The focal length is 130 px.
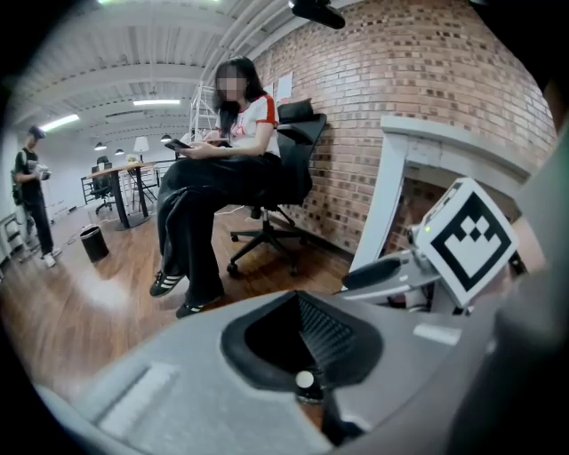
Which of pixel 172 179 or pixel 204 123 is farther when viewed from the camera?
pixel 204 123

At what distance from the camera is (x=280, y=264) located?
2.831 feet

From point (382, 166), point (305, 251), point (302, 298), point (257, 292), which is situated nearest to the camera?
point (302, 298)

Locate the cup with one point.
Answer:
(304, 381)

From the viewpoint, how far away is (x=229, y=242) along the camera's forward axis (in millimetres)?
1049

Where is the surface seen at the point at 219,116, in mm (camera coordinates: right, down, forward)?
(-391, -608, 570)

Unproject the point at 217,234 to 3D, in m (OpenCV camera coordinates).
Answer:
(-0.670, 0.073, 1.154)

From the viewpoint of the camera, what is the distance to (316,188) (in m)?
1.016

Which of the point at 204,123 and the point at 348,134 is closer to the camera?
the point at 348,134

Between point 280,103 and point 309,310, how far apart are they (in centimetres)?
157.3

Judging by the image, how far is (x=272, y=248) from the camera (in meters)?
1.022

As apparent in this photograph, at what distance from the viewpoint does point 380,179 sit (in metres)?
0.243

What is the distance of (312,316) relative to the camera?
3.25 inches

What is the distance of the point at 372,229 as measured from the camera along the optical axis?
284 mm

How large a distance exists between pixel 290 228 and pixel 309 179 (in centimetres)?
58.9

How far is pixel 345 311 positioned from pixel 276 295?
0.174 ft

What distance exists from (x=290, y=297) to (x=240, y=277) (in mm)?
735

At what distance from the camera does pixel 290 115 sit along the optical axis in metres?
0.848
